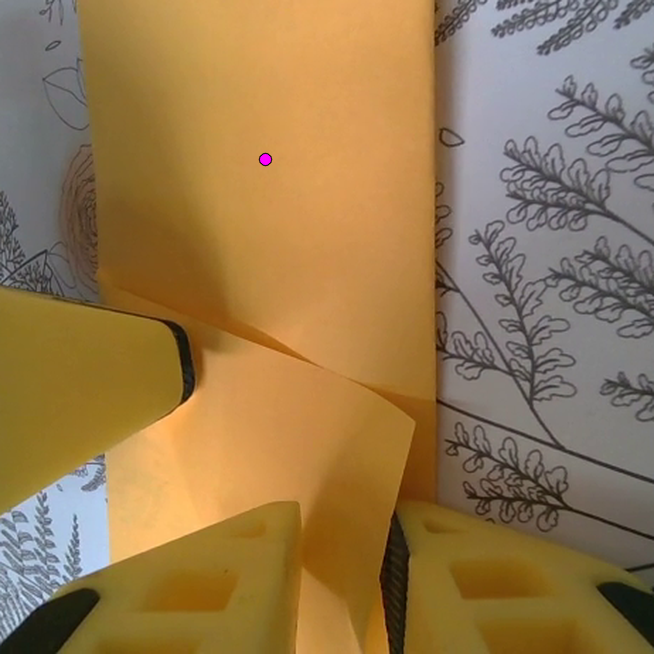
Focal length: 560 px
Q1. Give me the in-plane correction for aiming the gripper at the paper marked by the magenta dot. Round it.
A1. 1 cm left; 5 cm up

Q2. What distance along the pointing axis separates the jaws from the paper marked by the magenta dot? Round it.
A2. Around 3 cm

